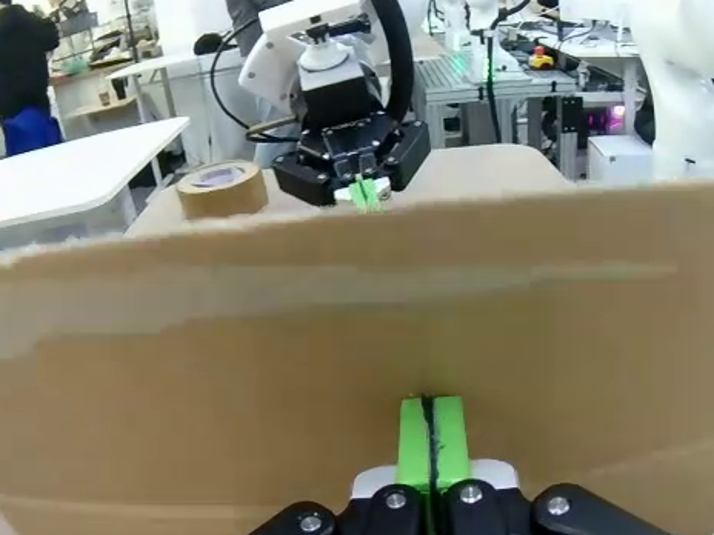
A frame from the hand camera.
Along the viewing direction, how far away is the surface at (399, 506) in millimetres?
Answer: 100
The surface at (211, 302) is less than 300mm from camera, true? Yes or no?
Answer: yes
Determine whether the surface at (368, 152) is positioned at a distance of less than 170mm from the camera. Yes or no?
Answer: no
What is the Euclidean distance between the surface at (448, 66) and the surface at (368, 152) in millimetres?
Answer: 2127
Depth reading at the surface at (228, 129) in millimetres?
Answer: 3774
